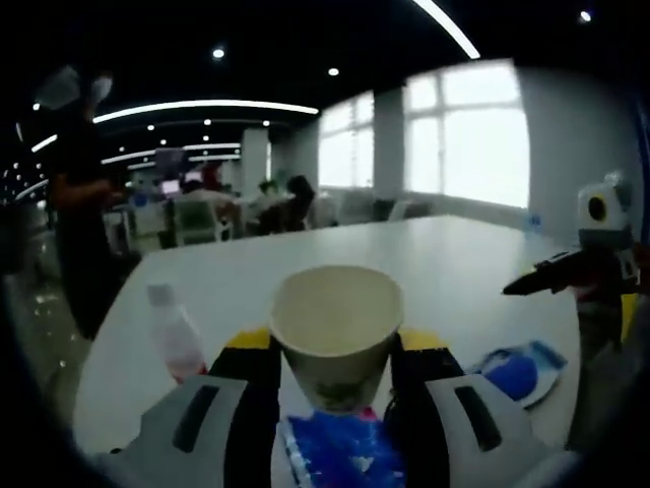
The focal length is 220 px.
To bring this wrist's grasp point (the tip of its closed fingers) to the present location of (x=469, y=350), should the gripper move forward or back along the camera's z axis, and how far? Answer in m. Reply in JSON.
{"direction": "forward", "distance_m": 0.142}

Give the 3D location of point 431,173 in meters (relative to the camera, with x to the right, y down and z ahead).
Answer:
(1.252, -0.827, 2.489)

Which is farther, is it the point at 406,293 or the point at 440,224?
the point at 440,224

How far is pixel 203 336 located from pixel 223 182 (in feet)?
19.09

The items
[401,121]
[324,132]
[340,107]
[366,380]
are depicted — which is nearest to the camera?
[366,380]

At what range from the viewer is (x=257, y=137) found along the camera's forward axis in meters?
4.91

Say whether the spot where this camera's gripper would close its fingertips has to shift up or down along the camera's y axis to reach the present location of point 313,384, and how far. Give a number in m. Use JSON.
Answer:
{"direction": "down", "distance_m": 0.020}

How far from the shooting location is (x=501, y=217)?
1.79m

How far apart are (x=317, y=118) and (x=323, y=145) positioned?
74.5cm

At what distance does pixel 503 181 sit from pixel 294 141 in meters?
4.88

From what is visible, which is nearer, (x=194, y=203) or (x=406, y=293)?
(x=406, y=293)

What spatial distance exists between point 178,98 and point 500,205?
5.06 meters

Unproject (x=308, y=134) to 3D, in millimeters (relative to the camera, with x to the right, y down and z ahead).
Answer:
(-599, -2432, 4674)

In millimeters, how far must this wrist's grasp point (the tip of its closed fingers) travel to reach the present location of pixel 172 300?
132

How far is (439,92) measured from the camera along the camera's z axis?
2064 millimetres

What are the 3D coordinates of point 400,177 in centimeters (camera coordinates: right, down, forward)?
(94.6, -85.2, 286.7)

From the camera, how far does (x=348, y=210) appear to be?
2615mm

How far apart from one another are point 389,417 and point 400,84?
349.0 centimetres

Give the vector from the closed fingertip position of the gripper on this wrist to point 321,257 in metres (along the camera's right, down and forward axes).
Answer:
(-0.038, 0.015, 0.589)

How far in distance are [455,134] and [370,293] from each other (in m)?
2.75

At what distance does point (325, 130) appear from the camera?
414.4 cm

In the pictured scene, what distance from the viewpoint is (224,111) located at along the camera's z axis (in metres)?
3.85

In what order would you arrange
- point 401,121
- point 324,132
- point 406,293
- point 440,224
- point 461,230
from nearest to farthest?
point 406,293 < point 461,230 < point 440,224 < point 401,121 < point 324,132

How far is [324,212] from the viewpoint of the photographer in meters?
3.15

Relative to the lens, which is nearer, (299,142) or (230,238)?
(230,238)

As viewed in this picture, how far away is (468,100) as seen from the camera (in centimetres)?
178.2

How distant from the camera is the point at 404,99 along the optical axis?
2.51 meters
